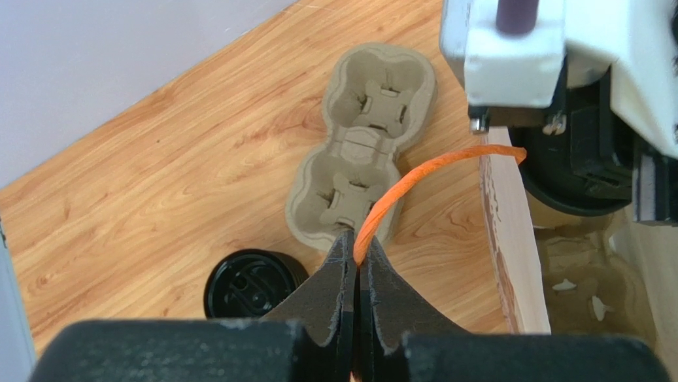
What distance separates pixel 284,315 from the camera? 0.08 m
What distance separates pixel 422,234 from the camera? 0.44 m
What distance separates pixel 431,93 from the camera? 0.40 m
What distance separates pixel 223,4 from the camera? 0.50 m
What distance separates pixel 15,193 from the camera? 0.59 m
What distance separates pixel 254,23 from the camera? 0.54 m
